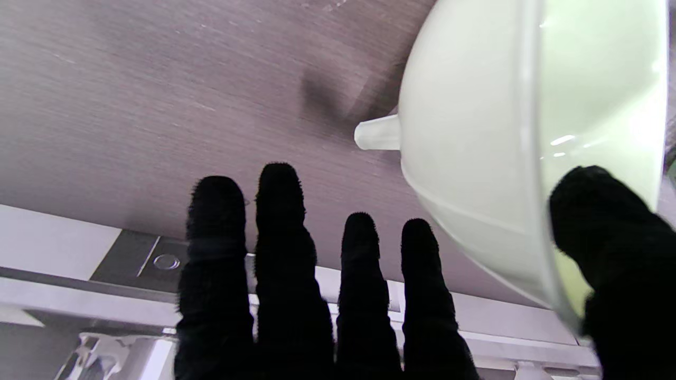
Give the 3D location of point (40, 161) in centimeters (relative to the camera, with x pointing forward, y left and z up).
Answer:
(22.3, 24.0, 2.0)

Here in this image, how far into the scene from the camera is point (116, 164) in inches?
8.61

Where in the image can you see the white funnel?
[476, 158]

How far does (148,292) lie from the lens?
0.311 meters

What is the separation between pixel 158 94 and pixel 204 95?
2.6 centimetres

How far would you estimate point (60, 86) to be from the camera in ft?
0.515

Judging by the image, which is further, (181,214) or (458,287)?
(458,287)

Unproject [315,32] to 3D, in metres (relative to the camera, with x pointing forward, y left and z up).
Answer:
(0.121, 0.013, 0.065)

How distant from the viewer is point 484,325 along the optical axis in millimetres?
451

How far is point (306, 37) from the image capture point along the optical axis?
0.405ft

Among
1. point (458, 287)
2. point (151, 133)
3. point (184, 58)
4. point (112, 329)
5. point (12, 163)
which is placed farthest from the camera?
point (458, 287)

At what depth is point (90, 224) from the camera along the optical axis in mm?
325

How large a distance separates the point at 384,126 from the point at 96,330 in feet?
1.096

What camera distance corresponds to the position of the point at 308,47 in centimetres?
12.8

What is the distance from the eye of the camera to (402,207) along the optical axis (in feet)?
0.784

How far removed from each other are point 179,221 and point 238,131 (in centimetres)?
18.2

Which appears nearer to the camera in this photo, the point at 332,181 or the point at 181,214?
the point at 332,181

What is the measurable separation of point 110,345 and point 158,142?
8.58 inches
